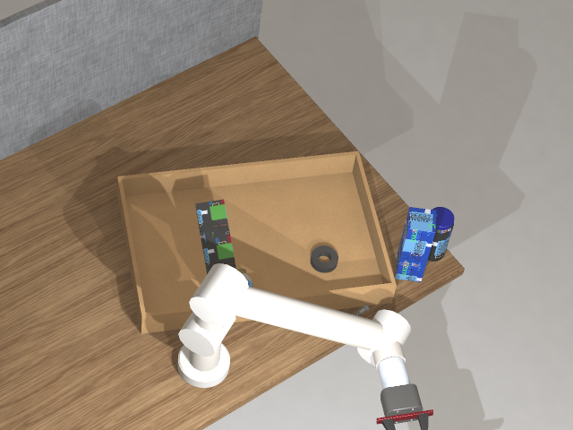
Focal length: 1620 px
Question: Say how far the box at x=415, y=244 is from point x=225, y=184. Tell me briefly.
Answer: The estimated distance from point x=225, y=184 to the box at x=415, y=244 is 53 centimetres.

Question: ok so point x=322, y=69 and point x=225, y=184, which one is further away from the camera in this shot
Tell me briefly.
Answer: Out of point x=322, y=69 and point x=225, y=184, the one further from the camera is point x=322, y=69.

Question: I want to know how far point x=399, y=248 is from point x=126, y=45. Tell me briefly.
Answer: Point x=399, y=248 and point x=126, y=45 sit about 83 centimetres from each other.

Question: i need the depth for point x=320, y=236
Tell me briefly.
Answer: From the lens, point x=320, y=236 is about 394 centimetres away.

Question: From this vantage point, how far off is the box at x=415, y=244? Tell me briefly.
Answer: Along the camera's viewing axis, the box at x=415, y=244 is 377 centimetres out.

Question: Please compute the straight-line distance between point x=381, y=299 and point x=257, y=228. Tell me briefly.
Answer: The real-world distance between point x=381, y=299 and point x=257, y=228 is approximately 36 centimetres.

